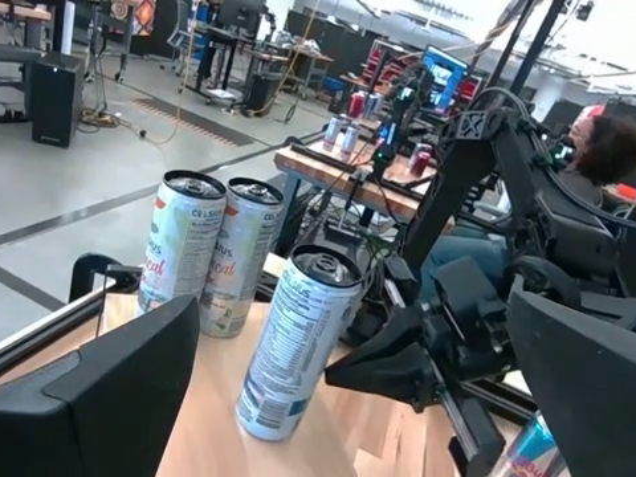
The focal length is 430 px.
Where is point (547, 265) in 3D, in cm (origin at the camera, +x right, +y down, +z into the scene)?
(17.8, 2.1, 33.3)

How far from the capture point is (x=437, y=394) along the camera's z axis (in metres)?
0.32

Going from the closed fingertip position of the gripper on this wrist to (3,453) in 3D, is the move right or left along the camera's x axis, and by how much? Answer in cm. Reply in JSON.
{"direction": "left", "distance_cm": 4.5}

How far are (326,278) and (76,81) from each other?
356.3cm

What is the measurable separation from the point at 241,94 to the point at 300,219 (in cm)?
348.7

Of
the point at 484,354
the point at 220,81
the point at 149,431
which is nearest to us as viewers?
the point at 149,431

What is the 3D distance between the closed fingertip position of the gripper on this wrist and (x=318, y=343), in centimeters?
20.4

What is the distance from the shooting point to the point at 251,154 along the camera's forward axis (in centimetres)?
458.7

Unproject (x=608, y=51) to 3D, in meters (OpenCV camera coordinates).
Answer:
(3.016, -1.945, 4.456)

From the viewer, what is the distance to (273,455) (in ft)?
1.10

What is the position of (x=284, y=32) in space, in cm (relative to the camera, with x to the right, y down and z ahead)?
(-41.4, -251.2, 522.6)

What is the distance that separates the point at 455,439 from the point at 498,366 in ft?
0.21

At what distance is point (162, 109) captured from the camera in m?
5.02

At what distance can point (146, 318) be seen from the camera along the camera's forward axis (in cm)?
8.9

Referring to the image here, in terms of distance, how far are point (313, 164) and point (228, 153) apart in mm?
2833

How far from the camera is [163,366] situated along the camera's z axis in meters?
0.09

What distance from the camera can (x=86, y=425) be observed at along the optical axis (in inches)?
2.45

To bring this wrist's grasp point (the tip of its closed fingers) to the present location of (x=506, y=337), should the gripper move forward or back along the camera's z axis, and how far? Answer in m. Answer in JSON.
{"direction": "forward", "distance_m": 0.191}

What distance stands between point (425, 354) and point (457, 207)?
0.33 m

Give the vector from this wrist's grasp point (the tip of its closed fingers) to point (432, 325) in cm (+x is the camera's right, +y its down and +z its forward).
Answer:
(7.8, 4.6, 21.7)

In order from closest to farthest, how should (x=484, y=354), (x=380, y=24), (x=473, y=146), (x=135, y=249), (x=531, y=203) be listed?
(x=484, y=354) → (x=531, y=203) → (x=473, y=146) → (x=135, y=249) → (x=380, y=24)

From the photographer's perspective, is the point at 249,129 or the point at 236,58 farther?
the point at 236,58

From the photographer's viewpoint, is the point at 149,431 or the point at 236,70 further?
the point at 236,70

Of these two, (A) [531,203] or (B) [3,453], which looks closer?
(B) [3,453]

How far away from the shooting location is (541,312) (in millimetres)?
92

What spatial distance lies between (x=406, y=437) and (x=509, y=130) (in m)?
0.43

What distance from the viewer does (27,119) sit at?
341.9 cm
